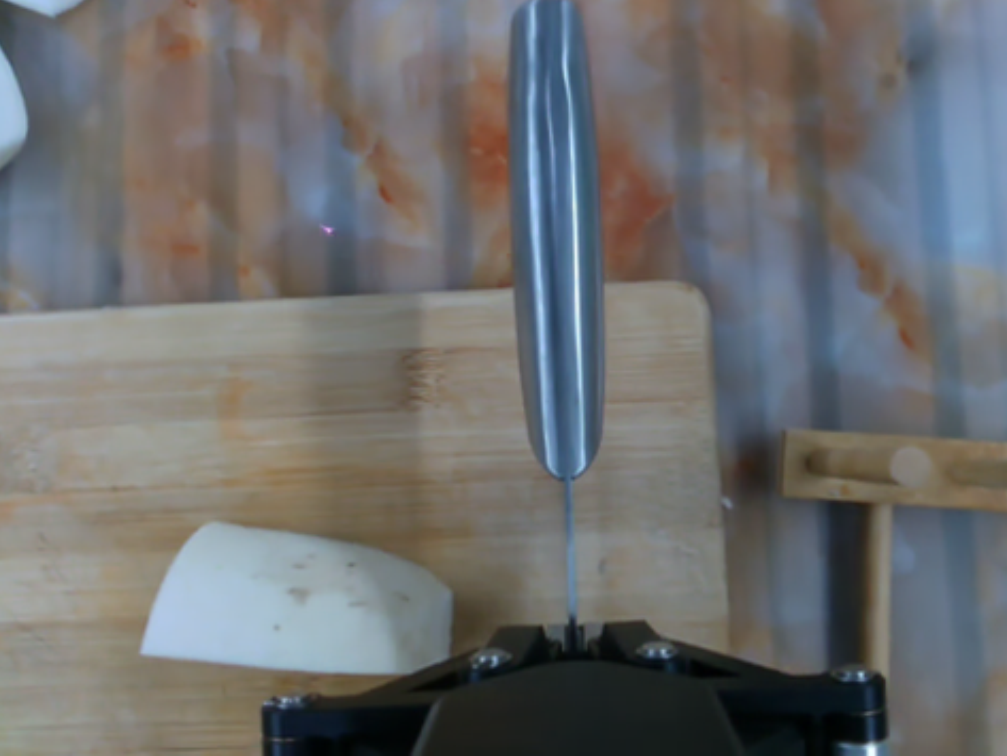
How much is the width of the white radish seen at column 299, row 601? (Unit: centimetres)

4.1 centimetres

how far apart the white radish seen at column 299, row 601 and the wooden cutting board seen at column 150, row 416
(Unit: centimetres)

8.7 centimetres

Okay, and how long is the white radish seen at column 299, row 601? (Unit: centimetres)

8.2 centimetres

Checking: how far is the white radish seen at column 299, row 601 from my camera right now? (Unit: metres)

0.270 metres

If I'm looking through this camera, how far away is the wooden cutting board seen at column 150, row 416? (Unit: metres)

0.309 metres

